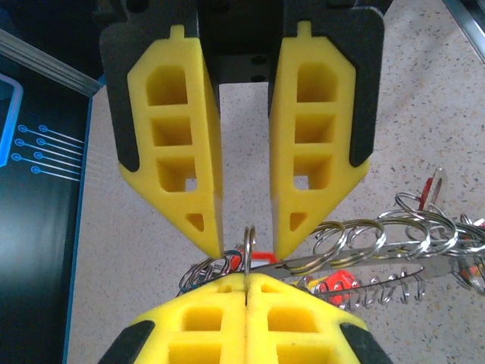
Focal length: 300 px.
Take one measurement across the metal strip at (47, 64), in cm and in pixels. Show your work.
True size ~ 5.1 cm
Opposite edges: (42, 75), (51, 57)
Size in the image = sqrt((51 - 42)**2 + (75 - 57)**2) = 20 px
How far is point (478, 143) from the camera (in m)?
0.241
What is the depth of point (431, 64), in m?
0.281
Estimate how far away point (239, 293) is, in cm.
7.6
